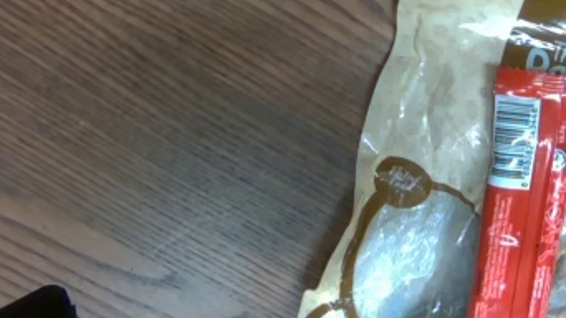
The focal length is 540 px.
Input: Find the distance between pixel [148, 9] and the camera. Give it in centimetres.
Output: 22.5 centimetres
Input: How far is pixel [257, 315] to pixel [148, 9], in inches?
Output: 5.7 inches
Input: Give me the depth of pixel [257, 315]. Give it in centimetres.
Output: 25.7 centimetres
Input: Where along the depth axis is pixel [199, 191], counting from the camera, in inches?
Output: 9.6 inches
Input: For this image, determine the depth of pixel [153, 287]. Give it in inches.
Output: 10.3 inches
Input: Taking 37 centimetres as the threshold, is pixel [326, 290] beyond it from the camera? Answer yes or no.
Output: No
